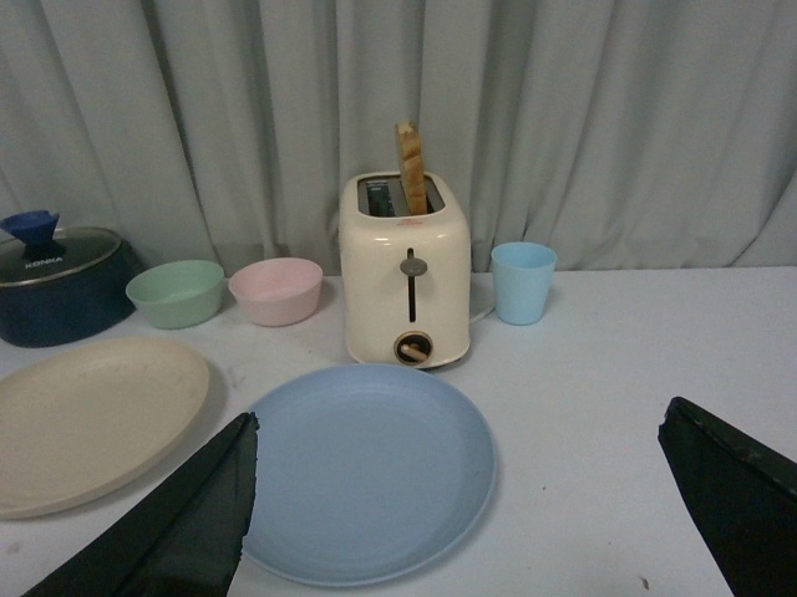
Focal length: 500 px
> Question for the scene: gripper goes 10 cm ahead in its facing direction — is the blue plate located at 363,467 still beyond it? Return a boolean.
True
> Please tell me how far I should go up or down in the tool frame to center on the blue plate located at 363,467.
Down: 25.6 cm
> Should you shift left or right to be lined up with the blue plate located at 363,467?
Left
